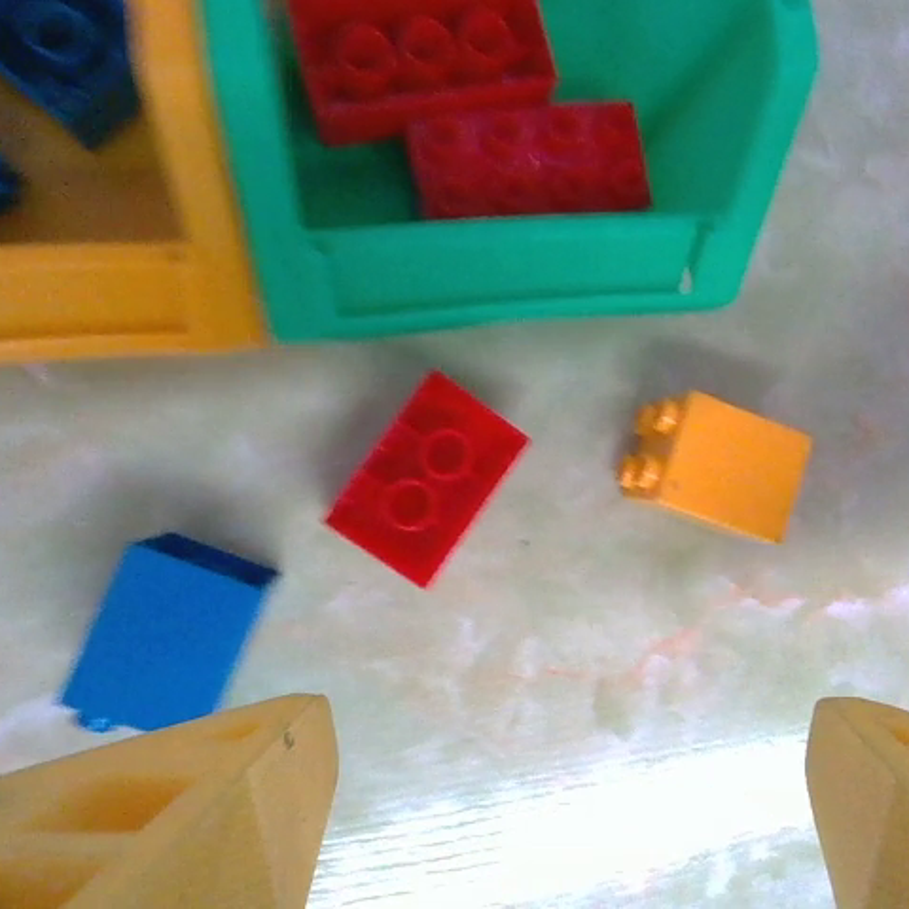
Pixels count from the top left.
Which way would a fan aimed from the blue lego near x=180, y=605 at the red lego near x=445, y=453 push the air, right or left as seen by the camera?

right

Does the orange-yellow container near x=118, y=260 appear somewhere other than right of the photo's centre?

yes

